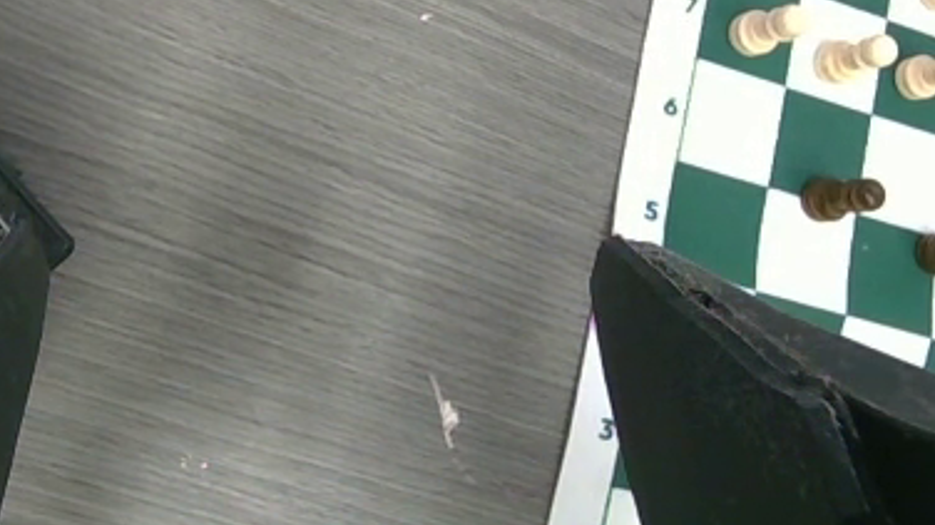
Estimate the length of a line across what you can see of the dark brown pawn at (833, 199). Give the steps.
Physical span ≈ 2.6 cm
Opposite edges: (801, 199), (884, 199)
Span in pixels = 884 - 801 = 83 px
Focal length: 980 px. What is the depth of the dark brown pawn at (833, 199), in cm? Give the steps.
Depth = focal length · physical span / span in pixels = 980 · 2.6 / 83 = 30.7 cm
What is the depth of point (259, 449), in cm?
29.0
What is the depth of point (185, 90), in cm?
29.6
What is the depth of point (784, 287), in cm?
33.3
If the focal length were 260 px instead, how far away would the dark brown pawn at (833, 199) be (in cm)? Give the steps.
Depth = focal length · physical span / span in pixels = 260 · 2.6 / 83 = 8.1 cm
